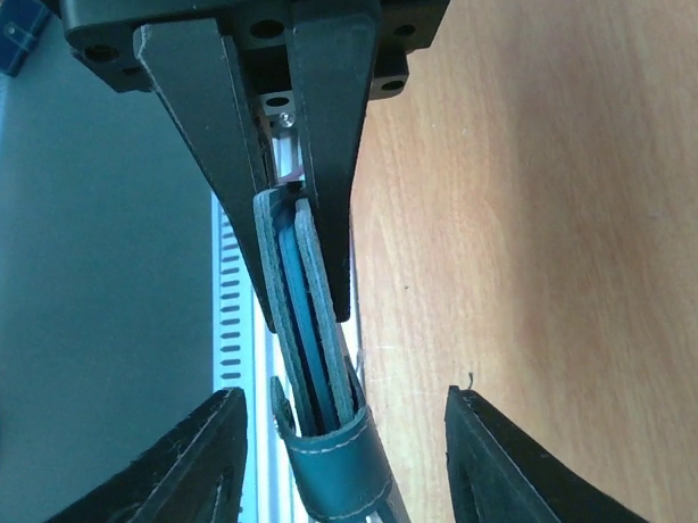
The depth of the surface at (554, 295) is 29.2 cm.
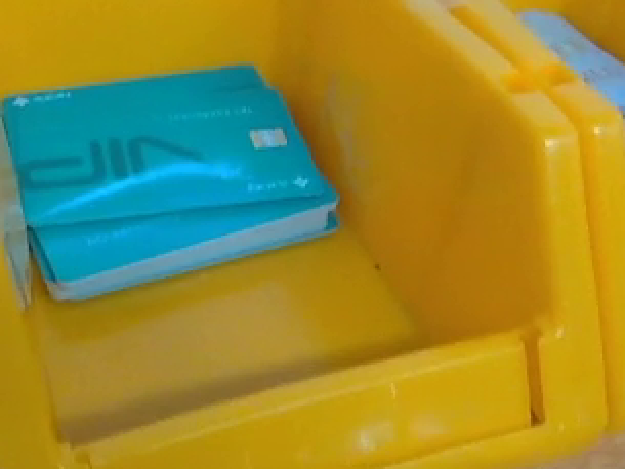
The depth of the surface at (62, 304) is 21.2 cm.
